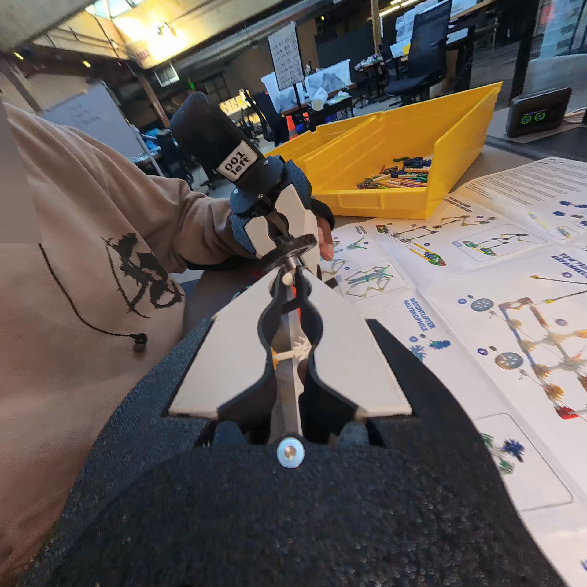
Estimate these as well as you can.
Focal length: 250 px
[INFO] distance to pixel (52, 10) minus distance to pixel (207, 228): 130.5 inches
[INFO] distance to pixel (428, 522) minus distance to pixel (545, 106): -15.4 inches
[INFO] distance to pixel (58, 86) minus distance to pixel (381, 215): 164.9 inches
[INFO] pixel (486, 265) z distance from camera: 10.0 inches
